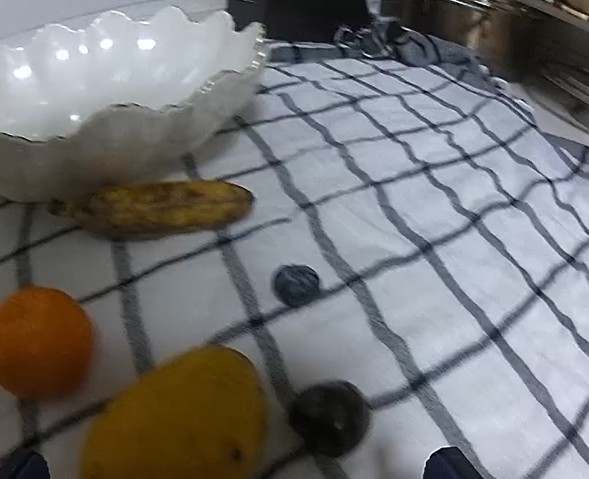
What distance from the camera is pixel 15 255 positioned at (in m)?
0.217

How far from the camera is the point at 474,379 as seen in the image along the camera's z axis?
179 mm

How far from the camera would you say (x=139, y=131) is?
0.210 meters

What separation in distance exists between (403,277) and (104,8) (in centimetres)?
45.5

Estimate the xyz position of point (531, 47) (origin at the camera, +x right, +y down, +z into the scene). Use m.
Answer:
(0.317, -0.264, 0.508)

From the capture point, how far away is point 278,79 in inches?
16.41

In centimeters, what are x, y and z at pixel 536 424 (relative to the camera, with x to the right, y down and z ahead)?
(10.6, 7.2, 16.3)

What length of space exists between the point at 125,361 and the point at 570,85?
507 millimetres

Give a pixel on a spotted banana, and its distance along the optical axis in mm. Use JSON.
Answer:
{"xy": [159, 207], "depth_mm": 218}

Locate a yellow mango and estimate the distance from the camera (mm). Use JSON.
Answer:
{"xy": [174, 438], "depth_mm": 116}

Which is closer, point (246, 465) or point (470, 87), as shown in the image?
point (246, 465)

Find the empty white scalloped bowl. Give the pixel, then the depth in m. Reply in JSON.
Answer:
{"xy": [82, 106], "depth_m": 0.357}

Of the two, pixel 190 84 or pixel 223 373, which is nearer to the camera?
pixel 223 373

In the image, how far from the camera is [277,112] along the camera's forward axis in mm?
359

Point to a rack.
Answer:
(583,16)

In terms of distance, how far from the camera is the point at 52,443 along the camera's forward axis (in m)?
0.139

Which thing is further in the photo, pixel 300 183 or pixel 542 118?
pixel 542 118

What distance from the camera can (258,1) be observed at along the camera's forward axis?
0.446m

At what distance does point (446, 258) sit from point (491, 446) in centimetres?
10.7

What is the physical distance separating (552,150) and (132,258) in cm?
34.4

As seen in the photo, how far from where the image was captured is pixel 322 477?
0.465ft
